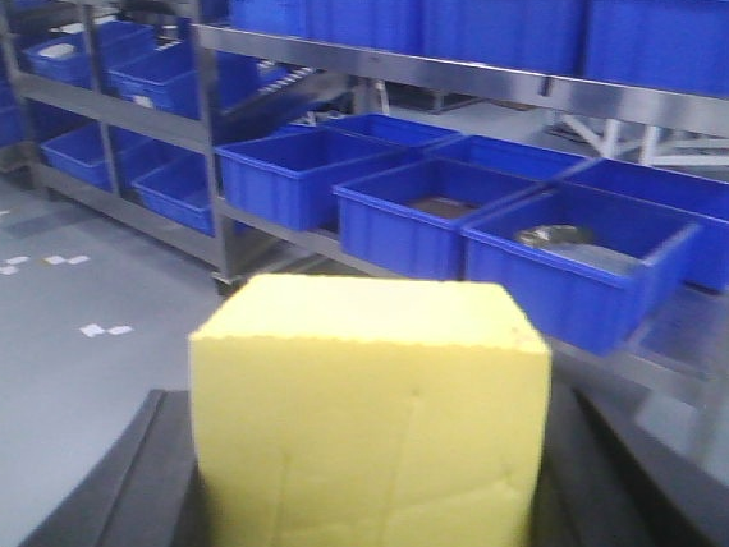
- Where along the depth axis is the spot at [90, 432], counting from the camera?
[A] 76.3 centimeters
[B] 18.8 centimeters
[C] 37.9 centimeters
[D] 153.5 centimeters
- D
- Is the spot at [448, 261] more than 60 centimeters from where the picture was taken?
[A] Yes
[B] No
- A
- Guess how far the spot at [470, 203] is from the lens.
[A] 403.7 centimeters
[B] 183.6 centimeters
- B
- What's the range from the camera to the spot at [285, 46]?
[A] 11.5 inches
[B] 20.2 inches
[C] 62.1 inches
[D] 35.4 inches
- C
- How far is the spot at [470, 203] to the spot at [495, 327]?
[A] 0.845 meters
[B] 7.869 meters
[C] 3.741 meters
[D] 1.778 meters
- D
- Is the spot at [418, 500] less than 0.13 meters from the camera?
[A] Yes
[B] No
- A
